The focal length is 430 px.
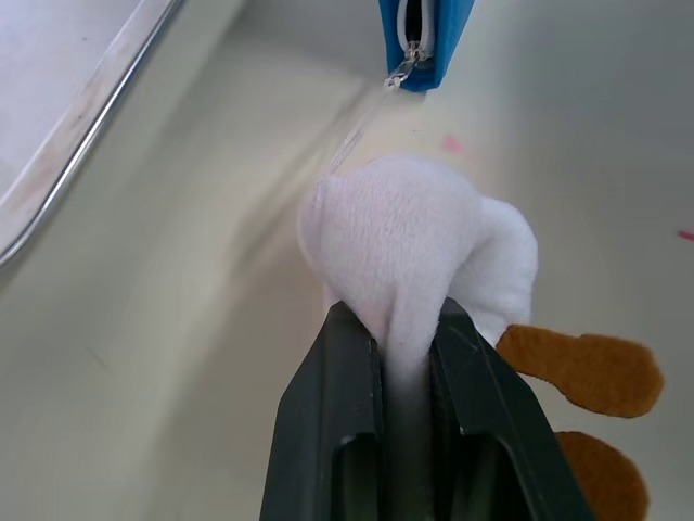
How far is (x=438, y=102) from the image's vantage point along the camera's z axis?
16.6 cm

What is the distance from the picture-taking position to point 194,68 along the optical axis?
170 mm

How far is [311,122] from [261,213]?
0.044 m

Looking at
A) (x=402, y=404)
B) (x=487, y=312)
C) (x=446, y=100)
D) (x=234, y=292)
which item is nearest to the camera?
(x=402, y=404)

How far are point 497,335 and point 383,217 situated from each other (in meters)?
0.040

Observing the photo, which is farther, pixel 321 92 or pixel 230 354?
pixel 321 92

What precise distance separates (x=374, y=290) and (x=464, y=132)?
110 mm

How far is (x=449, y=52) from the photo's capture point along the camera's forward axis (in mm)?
155

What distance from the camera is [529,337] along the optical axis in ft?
0.307

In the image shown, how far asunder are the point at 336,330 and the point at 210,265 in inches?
2.95

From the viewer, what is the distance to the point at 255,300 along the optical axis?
12.7 centimetres

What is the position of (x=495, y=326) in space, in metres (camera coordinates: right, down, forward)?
(0.032, 0.015, 0.095)

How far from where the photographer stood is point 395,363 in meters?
0.067

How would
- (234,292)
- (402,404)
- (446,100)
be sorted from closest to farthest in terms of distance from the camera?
(402,404) → (234,292) → (446,100)

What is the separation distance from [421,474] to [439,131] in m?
0.126

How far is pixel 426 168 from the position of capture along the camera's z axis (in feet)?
0.289

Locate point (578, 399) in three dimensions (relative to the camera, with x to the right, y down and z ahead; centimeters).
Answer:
(4.9, 3.0, 9.0)

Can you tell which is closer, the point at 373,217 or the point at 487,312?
the point at 373,217

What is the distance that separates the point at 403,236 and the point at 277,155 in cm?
9.2

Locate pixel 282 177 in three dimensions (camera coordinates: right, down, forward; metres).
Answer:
(-0.023, -0.028, 0.149)

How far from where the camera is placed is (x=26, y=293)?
0.125m

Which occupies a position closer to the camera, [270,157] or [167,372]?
[167,372]

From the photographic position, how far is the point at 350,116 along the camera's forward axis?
0.532 feet
